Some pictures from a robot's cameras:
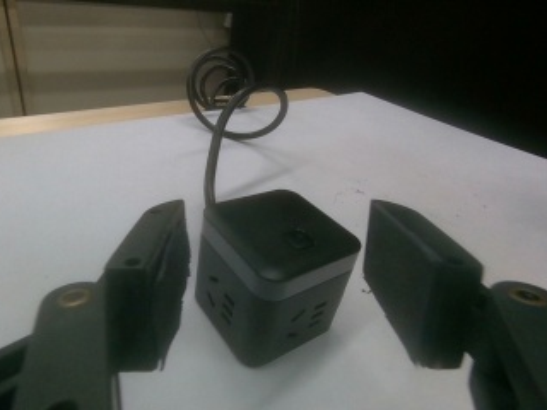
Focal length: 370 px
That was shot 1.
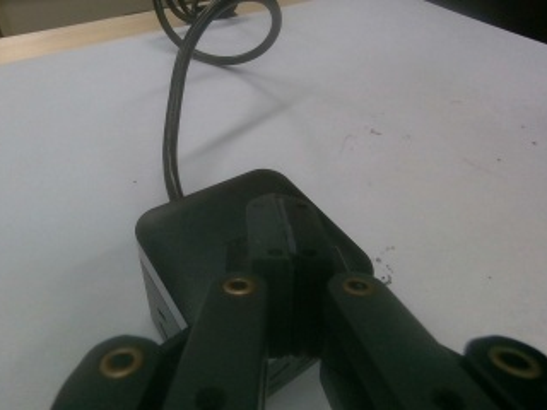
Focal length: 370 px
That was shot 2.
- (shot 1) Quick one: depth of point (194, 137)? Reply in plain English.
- Roughly 15.1 in from the viewpoint.
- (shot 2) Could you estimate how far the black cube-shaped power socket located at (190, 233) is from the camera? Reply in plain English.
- Roughly 4.5 in.
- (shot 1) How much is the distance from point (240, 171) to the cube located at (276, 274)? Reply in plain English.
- Roughly 8.0 in.
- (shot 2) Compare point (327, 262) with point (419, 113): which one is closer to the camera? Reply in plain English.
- Going with point (327, 262).
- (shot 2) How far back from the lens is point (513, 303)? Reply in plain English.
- 7.4 in.
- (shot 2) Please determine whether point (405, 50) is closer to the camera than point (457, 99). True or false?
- False
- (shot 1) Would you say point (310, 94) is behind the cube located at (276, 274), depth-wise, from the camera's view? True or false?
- True
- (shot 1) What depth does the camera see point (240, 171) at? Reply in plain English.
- Close to 13.3 in.
